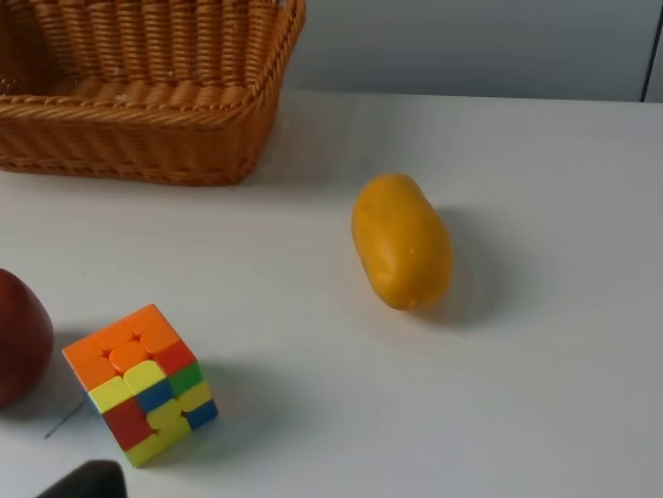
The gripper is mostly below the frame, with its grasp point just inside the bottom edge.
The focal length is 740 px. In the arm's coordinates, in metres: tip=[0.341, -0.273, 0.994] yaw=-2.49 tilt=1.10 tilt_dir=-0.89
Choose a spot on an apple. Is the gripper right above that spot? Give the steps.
Apple: at (26, 322)
Where the gripper would land: below the picture
Offset right in the picture ≈ -0.211 m
Offset up in the picture ≈ 0.211 m
Picture right, in the arm's axes = (cos(yaw), sin(yaw)) = (cos(-2.49), sin(-2.49)) = (-0.795, -0.606)
Picture up, in the arm's axes = (-sin(yaw), cos(yaw)) = (0.606, -0.795)
Move = offset right × picture right + offset up × picture up = -0.211 × (-0.795, -0.606) + 0.211 × (0.606, -0.795) = (0.296, -0.040) m
Goal = tip + move = (0.341, -0.273) + (0.296, -0.040) = (0.637, -0.313) m
Length of the move = √(0.296² + (-0.040)²) = 0.299 m
Lined up (within 0.02 m)? 0.299 ≥ 0.02, so no
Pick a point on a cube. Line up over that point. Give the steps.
Cube: at (139, 373)
Where the gripper would land: below the picture
Offset right in the picture ≈ -0.135 m
Offset up in the picture ≈ 0.166 m
Picture right, in the arm's axes = (cos(yaw), sin(yaw)) = (cos(-2.49), sin(-2.49)) = (-0.795, -0.606)
Picture up, in the arm's axes = (-sin(yaw), cos(yaw)) = (0.606, -0.795)
Move = offset right × picture right + offset up × picture up = -0.135 × (-0.795, -0.606) + 0.166 × (0.606, -0.795) = (0.208, -0.050) m
Goal = tip + move = (0.341, -0.273) + (0.208, -0.050) = (0.549, -0.323) m
Length of the move = √(0.208² + (-0.050)²) = 0.214 m
Lined up before the move (within 0.02 m)? 0.214 ≥ 0.02, so no
